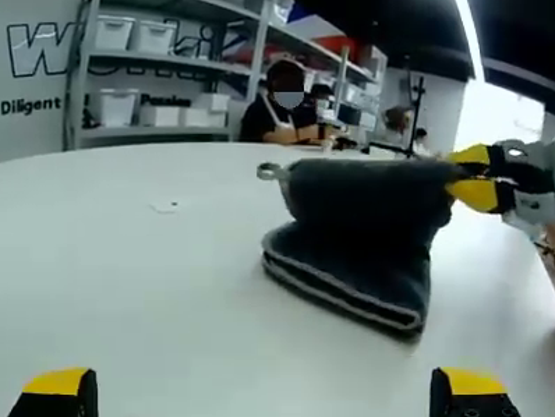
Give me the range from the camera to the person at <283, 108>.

about 1641 mm

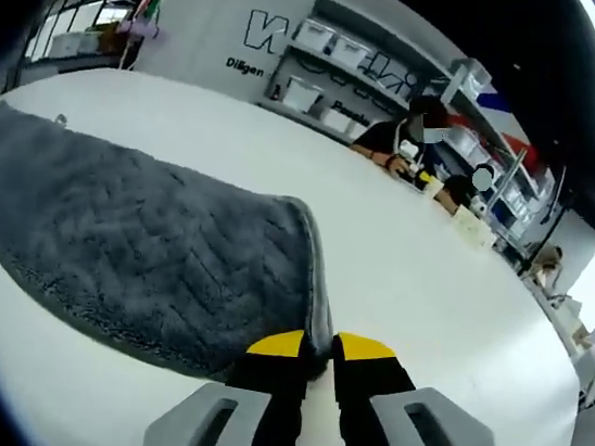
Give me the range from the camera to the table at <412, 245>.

about 320 mm

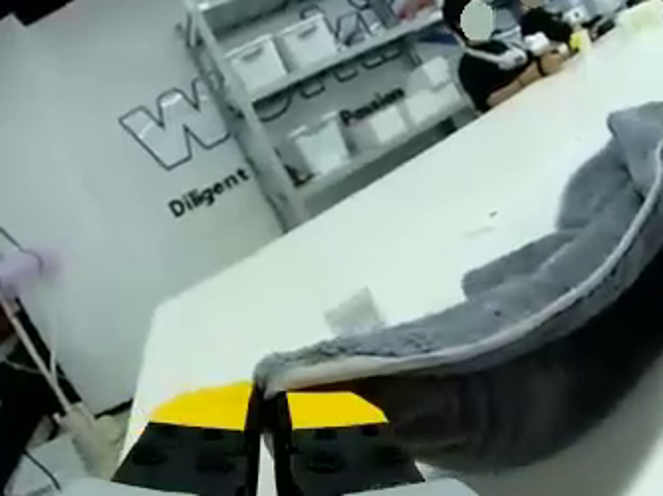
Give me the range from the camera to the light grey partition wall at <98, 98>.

about 2234 mm

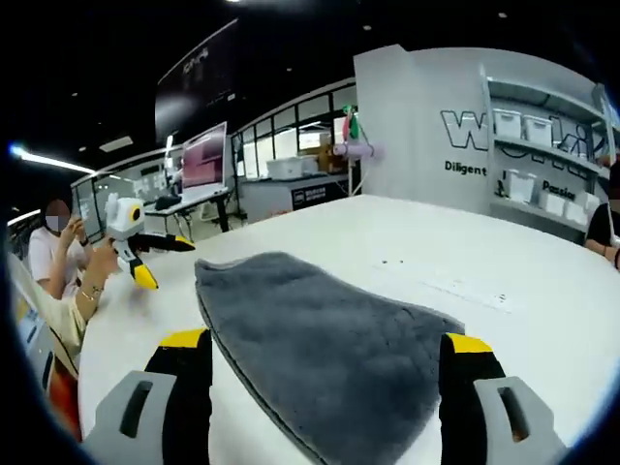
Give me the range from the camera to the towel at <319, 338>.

about 180 mm

